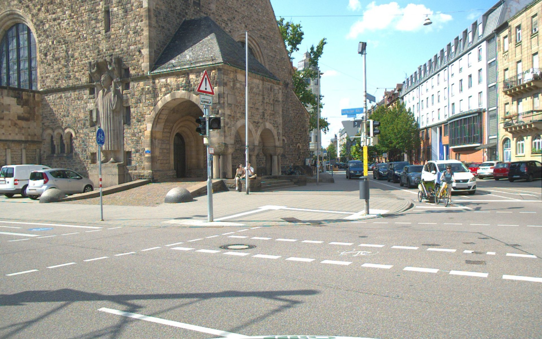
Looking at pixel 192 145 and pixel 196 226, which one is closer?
pixel 196 226

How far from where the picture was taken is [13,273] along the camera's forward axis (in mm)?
6908

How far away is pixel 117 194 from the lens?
948 inches

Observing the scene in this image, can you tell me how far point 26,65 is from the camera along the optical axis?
34863 millimetres

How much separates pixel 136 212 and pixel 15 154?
19.6 metres

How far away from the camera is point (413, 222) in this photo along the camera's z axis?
13280 mm

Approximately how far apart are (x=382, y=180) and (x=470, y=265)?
32.5 metres

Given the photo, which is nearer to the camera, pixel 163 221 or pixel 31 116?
pixel 163 221

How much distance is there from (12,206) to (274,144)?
1581 centimetres

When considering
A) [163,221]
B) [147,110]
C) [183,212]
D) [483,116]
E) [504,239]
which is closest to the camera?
[504,239]

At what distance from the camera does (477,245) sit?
29.2ft

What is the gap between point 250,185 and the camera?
2434 centimetres

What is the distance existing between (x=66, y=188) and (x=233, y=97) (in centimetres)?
1048

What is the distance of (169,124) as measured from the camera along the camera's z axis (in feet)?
95.7

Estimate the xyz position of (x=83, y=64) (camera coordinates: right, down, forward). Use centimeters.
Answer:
(-1278, -653, 3044)

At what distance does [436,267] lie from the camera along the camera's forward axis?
706 centimetres

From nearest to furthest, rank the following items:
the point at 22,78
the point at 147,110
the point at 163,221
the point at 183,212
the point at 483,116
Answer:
the point at 163,221 < the point at 183,212 < the point at 147,110 < the point at 22,78 < the point at 483,116

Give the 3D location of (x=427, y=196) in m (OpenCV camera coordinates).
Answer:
(6.62, 1.24, 19.79)

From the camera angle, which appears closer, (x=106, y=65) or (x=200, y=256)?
(x=200, y=256)

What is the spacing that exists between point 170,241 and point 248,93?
44.8 feet

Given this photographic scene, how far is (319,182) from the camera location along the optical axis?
33.2m

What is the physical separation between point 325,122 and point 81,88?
4866cm

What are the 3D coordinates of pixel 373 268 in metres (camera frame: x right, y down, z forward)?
(1.53, 1.52, 7.17)
